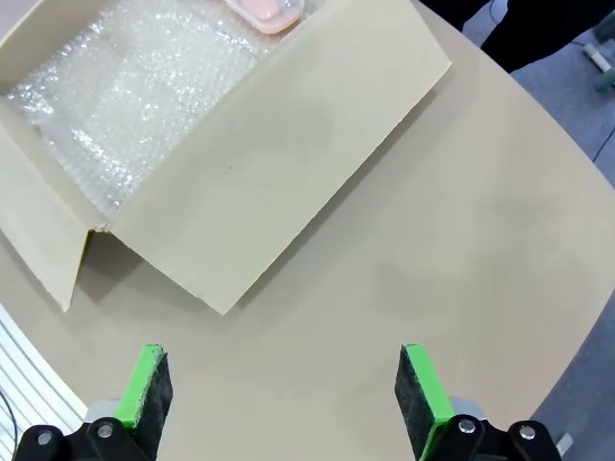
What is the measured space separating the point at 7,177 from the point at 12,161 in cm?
2.6

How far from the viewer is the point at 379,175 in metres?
0.401

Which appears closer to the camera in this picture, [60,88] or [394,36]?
[394,36]

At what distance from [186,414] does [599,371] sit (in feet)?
5.226

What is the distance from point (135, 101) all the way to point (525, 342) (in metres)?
0.492

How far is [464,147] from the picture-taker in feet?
1.336

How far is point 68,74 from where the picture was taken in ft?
1.279

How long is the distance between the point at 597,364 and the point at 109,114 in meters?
1.725

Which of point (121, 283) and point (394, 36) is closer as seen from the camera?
point (394, 36)

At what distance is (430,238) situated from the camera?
39.5 cm

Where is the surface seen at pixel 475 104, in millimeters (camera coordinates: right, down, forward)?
(186, -143, 414)

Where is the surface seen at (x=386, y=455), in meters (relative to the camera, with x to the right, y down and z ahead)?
(0.081, 0.232, 0.369)

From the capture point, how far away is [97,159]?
0.380 metres

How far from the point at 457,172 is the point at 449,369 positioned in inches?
8.02

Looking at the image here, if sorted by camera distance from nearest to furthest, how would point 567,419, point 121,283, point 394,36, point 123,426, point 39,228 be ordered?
point 123,426 → point 39,228 → point 394,36 → point 121,283 → point 567,419

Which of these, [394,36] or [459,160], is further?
[459,160]

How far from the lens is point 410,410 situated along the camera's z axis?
4.67 inches

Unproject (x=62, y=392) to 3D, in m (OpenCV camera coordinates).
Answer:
(-0.273, 0.176, 0.368)

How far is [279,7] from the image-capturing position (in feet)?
1.278

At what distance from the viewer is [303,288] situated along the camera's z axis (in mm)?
386

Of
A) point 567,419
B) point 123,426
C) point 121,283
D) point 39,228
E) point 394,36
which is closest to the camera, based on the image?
point 123,426

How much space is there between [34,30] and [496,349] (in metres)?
0.604

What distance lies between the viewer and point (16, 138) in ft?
0.962
